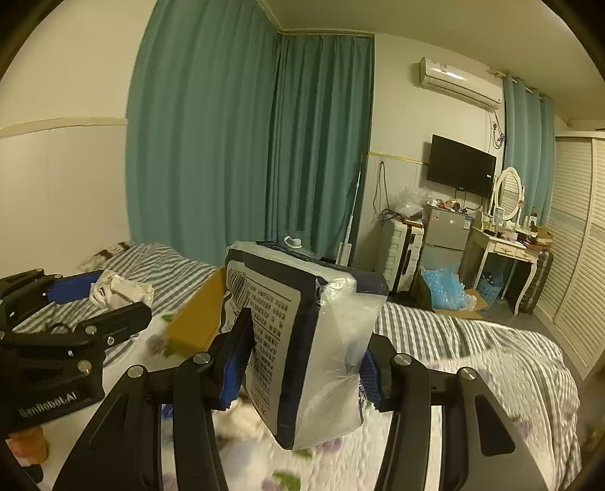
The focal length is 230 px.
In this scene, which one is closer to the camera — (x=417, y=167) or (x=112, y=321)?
(x=112, y=321)

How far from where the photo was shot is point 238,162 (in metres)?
1.54

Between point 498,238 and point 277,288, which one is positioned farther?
point 498,238

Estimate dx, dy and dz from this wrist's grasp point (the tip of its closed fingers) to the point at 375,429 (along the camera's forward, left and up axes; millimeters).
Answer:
(124, -105, -218)

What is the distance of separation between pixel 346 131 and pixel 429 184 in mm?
877

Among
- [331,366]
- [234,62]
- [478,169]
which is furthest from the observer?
[478,169]

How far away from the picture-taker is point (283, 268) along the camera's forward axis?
3.51 inches

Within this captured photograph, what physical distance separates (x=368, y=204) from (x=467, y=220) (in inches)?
35.19

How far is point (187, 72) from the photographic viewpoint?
782 millimetres

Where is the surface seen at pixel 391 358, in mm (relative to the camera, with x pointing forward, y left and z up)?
(77, -34, -39)

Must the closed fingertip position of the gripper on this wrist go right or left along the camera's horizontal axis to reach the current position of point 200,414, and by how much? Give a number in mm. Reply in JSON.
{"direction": "left", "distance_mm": 29}

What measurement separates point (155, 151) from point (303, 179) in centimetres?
148.3

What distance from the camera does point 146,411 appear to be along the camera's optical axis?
0.05 metres

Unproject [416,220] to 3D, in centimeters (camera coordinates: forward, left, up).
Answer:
(163.0, -87.8, 25.8)

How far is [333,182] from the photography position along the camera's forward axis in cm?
207.3

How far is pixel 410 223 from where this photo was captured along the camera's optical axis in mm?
1596

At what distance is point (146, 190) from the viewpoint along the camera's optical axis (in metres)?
0.81

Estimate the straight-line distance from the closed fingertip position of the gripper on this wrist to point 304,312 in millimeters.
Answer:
57

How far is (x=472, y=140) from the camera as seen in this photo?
5.018 feet

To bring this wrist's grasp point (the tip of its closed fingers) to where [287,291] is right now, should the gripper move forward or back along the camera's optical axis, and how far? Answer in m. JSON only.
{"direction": "back", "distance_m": 0.045}

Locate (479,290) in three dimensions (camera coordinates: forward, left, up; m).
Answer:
(1.578, -1.540, -0.322)

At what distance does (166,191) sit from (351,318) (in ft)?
3.74

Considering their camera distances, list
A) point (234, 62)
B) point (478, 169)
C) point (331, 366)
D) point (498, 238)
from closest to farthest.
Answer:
point (331, 366)
point (234, 62)
point (498, 238)
point (478, 169)

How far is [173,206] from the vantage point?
1022mm

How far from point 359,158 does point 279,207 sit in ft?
2.91

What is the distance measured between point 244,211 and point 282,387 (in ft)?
5.93

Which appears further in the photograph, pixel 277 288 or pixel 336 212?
pixel 336 212
